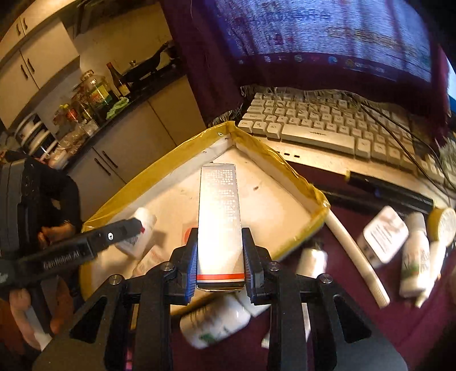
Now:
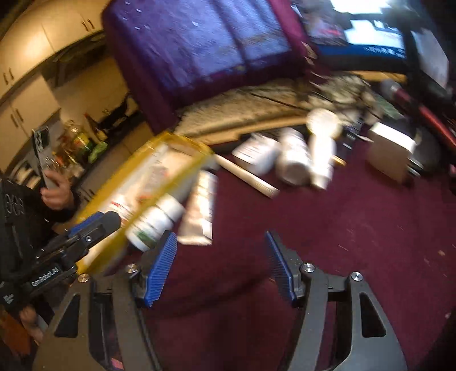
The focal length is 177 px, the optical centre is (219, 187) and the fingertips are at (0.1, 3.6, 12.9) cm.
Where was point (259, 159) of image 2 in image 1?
[388, 255]
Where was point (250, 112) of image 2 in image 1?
[361, 140]
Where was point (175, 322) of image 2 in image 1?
out of view
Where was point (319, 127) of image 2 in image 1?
[445, 234]
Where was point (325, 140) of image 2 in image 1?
[443, 250]
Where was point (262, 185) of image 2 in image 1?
[382, 296]
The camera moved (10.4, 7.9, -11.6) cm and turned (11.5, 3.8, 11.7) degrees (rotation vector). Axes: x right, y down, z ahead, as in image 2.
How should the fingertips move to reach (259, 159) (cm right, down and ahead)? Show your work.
Same point in image 1: (388, 255)
Lens distortion: too large to triangulate
Estimated depth ≈ 20.4 cm
Right of the camera = (x - centre x) * depth / focal length = (259 - 219) * 20.4 / 177 = 4.6 cm
Down from the camera = (y - centre y) * depth / focal length = (159 - 187) * 20.4 / 177 = -3.2 cm
From the fingertips = (right, down, depth) - fingertips = (4.6, -3.2, 20.4) - (0.1, 3.6, 12.9) = (4.5, -6.8, 7.5) cm
Between the fingers? no
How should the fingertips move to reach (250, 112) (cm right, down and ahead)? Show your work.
Same point in image 1: (361, 140)
Lens distortion: too large to triangulate
Estimated depth ≈ 29.9 cm
Right of the camera ≈ 5.5 cm
Down from the camera ≈ -13.7 cm
From the fingertips = (right, down, depth) - fingertips = (5.5, -13.7, 29.9) - (0.1, 3.6, 12.9) = (5.4, -17.3, 17.0) cm
Between the fingers? no
